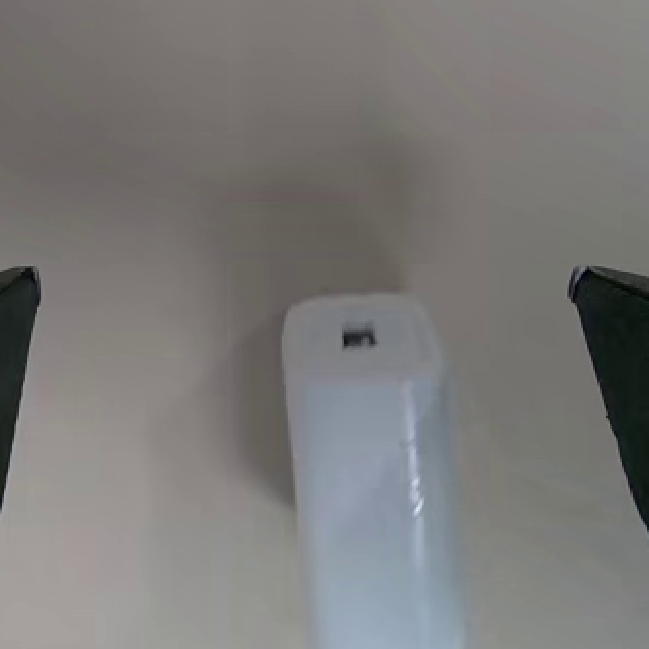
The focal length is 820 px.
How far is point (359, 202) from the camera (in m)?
0.136
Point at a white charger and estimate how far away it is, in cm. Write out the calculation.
Pixel: (373, 483)
Opposite edges: (295, 502), (453, 488)
Span in pixels = √((453 − 295)² + (502 − 488)²) = 159 px
Actual span ≈ 2.2 cm
Depth = focal length × actual span / span in pixels = 820 × 2.2 / 159 = 11.3 cm
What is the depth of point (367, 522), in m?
0.114
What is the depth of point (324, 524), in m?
0.115
